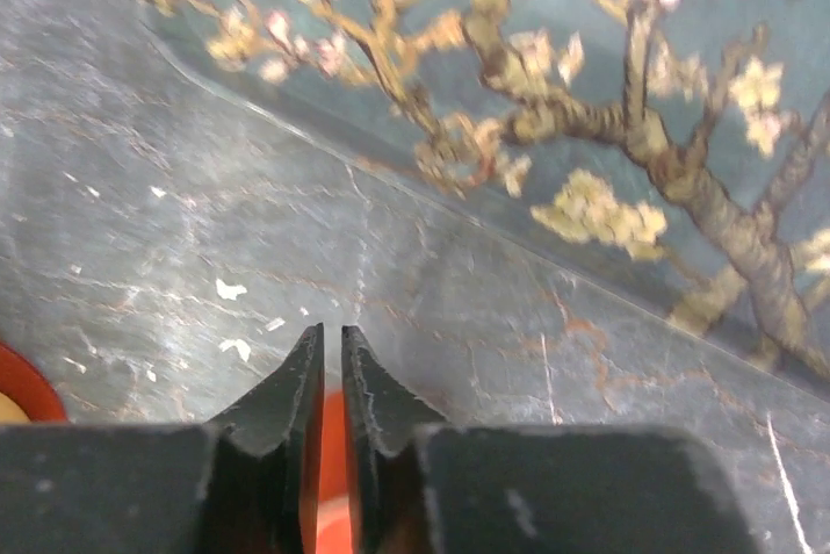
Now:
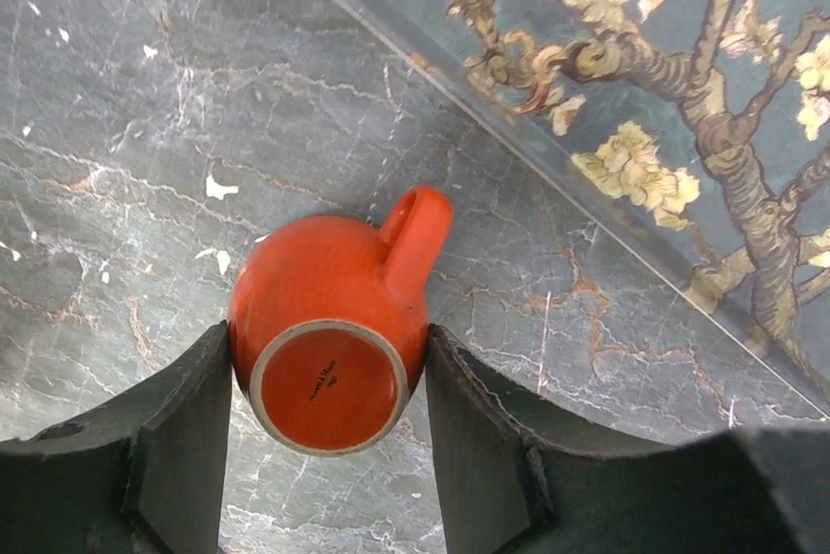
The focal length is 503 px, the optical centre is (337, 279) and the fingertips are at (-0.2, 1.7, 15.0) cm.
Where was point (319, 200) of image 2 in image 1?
[314, 287]
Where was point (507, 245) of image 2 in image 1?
[492, 298]
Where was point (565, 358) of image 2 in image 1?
[575, 394]
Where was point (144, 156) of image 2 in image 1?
[168, 274]
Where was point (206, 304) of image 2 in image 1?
[236, 388]
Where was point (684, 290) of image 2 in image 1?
[668, 319]
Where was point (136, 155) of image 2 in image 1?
[162, 275]
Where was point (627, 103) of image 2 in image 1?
[571, 155]
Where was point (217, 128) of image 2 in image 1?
[221, 242]
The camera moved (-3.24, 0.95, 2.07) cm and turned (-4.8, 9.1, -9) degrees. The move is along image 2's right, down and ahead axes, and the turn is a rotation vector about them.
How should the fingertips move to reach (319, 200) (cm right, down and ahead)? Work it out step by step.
Same point in image 1: (314, 287)
Lens distortion: small
With the camera's turn undone = (314, 287) rotated by (4.8, -9.1, 9) degrees = (235, 234)
Parallax in x = 235 − 319 = -84 px
Pixels from centre = 235 − 337 = -102 px
Depth = (focal length × move right − pixels from centre × move ahead) / parallax = (503 × (-3.24) − (-102) × 2.07) / (-84) = (-1629.72 − (-211.14)) / (-84) = -1418.58 / (-84) = 16.9 cm
Right of the camera = (x − centre x) × depth / focal length = (319 − 337) × 16.9 / 503 = -0.6 cm
Down from the camera = (y − centre y) × depth / focal length = (200 − 279) × 16.9 / 503 = -2.7 cm
Offset = (right, down, depth) − fingertips = (-0.6, -2.7, 16.9) − (-0.2, 1.7, 15.0) = (-0.4, -4.4, 1.9) cm
Would the fingertips close on that exact spot? no
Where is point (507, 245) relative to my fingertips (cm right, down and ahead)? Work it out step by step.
Same point in image 1: (492, 298)
Lens distortion: small
With the camera's turn undone = (492, 298) rotated by (4.8, -9.1, 9) degrees = (407, 273)
Parallax in x = 407 − 507 = -100 px
Pixels from centre = 407 − 337 = 70 px
Depth = (focal length × move right − pixels from centre × move ahead) / parallax = (503 × (-3.24) − 70 × 2.07) / (-100) = (-1629.72 − 144.9) / (-100) = -1774.62 / (-100) = 17.7 cm
Right of the camera = (x − centre x) × depth / focal length = (507 − 337) × 17.7 / 503 = 6.0 cm
Down from the camera = (y − centre y) × depth / focal length = (245 − 279) × 17.7 / 503 = -1.2 cm
Offset = (right, down, depth) − fingertips = (6.0, -1.2, 17.7) − (-0.2, 1.7, 15.0) = (6.2, -2.9, 2.7) cm
Would the fingertips close on that exact spot? no
